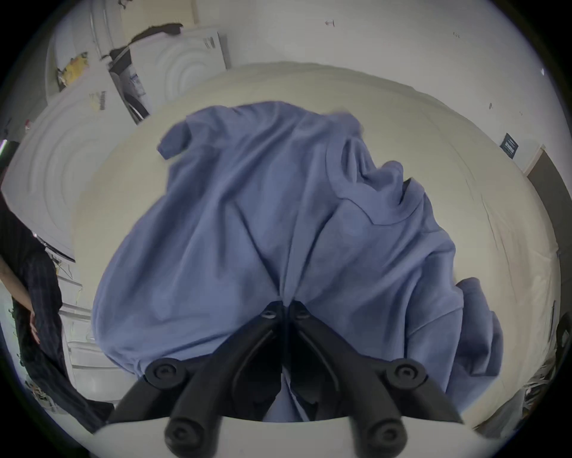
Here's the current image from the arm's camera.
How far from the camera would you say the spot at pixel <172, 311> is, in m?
Close to 0.119 metres.
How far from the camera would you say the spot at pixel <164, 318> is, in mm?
That's 116 millimetres.
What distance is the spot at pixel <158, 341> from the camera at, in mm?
Looks like 104 millimetres.
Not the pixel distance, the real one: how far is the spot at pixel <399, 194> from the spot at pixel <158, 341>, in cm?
Roughly 29.5 centimetres in a straight line.
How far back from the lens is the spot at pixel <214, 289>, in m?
0.129 metres from the camera.
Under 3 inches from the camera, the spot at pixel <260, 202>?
no
